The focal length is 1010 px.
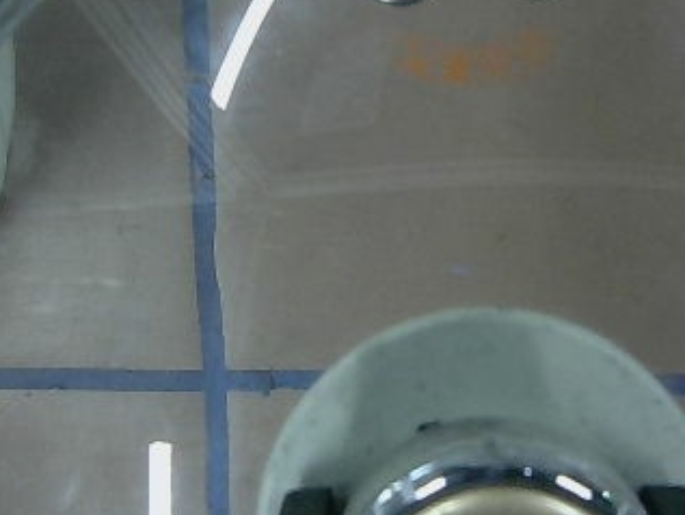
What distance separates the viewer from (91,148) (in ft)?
1.320

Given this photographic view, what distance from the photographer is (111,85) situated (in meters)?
0.386

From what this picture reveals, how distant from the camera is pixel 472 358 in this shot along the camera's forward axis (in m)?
0.150

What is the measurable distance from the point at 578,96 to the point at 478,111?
39mm

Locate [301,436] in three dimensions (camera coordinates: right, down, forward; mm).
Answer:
(-6, 27, 154)

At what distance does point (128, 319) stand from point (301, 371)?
0.253 ft

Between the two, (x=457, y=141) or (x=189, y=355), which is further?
(x=189, y=355)

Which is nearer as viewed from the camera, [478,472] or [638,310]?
[478,472]

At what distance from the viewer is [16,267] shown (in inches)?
16.71

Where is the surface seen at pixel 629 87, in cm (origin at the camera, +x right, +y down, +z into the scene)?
(11.1, -6.6, 38.0)

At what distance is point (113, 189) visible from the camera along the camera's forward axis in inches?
16.34

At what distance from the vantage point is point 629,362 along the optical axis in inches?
5.87

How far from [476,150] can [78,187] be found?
0.161 m

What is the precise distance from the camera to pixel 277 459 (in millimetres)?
155

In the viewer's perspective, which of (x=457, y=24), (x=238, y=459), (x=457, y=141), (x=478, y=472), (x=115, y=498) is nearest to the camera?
(x=478, y=472)

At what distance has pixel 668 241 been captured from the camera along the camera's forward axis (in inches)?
16.17

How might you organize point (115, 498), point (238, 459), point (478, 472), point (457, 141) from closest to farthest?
point (478, 472) < point (457, 141) < point (115, 498) < point (238, 459)

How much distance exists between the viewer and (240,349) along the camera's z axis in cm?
44.7

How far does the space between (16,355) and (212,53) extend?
157 millimetres

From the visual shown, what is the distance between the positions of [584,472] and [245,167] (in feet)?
0.973

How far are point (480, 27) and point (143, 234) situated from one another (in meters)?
0.166

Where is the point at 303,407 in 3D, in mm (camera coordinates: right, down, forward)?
(-6, 23, 154)

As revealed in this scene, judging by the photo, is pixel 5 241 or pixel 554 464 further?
pixel 5 241
